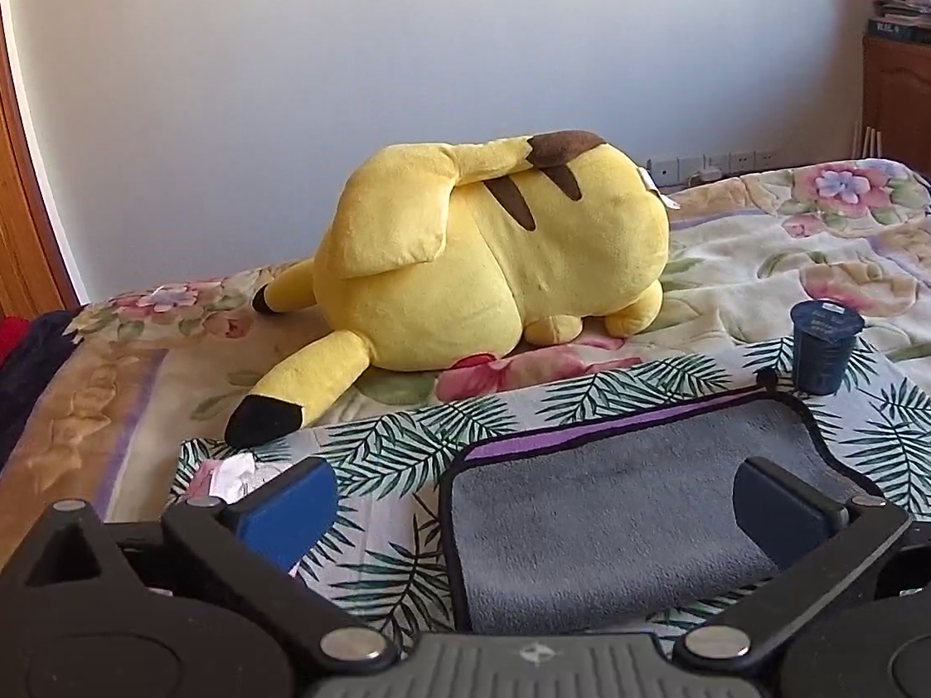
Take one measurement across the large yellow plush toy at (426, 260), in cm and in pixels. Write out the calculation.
Actual span ≈ 22.8 cm
Opposite edges: (393, 145), (456, 360)
Span in the image = √((456 − 393)² + (360 − 145)²) = 224 px
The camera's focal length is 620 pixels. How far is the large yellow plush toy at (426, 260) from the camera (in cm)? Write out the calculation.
Depth = focal length × actual span / span in the image = 620 × 22.8 / 224 = 63.1 cm
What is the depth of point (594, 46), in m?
1.501
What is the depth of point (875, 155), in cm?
164.6
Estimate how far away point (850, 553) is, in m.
0.076
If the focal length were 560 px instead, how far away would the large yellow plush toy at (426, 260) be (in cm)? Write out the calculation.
Depth = focal length × actual span / span in the image = 560 × 22.8 / 224 = 57.0 cm
